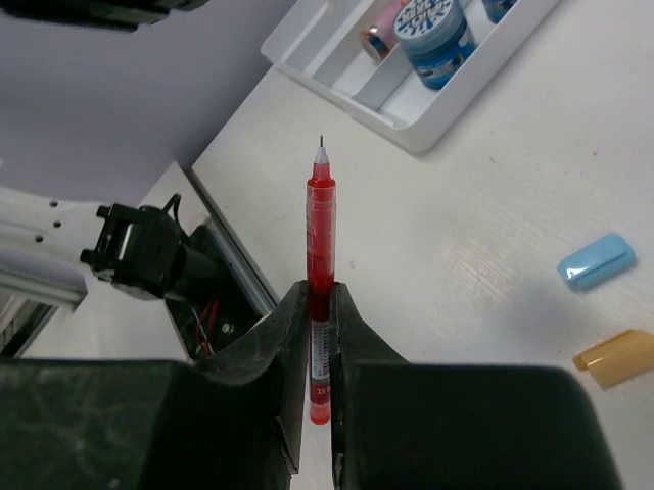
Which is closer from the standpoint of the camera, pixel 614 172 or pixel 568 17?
pixel 614 172

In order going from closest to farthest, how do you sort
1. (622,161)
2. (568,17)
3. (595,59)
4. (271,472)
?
1. (271,472)
2. (622,161)
3. (595,59)
4. (568,17)

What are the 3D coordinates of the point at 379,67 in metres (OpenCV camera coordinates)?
(0.047, -0.187, 0.428)

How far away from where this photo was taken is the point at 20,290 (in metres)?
0.642

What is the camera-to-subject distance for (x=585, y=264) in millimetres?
265

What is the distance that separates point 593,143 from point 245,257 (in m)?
0.375

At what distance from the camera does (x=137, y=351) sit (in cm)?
54.0

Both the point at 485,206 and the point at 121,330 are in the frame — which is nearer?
the point at 485,206

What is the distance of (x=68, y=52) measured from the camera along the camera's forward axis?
21.03 inches

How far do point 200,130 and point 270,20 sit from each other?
0.212m

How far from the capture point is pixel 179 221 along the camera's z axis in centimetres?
60.2

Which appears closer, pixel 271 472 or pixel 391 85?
pixel 271 472

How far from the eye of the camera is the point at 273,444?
0.061 m

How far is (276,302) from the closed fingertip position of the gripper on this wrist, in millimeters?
295

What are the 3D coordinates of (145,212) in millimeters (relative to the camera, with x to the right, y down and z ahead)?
(-192, -29, 402)

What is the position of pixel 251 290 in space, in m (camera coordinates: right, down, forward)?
(-0.095, 0.055, 0.452)

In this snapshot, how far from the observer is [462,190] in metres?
0.357

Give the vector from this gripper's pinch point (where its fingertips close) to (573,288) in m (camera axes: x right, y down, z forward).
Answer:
(0.171, 0.013, 0.127)

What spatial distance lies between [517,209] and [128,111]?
0.573 m

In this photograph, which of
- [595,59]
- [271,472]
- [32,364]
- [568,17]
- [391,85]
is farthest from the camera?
[391,85]

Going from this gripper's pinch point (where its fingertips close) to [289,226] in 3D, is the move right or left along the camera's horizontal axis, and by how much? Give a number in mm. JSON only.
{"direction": "left", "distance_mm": 48}

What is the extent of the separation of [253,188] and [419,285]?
0.945 feet

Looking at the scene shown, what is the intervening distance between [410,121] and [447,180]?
0.296 ft

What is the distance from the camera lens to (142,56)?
58.0 centimetres

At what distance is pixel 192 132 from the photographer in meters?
0.675

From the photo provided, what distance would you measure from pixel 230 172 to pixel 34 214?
267 mm

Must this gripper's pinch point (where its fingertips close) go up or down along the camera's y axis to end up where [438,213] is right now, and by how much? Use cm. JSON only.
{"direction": "up", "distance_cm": 4.4}
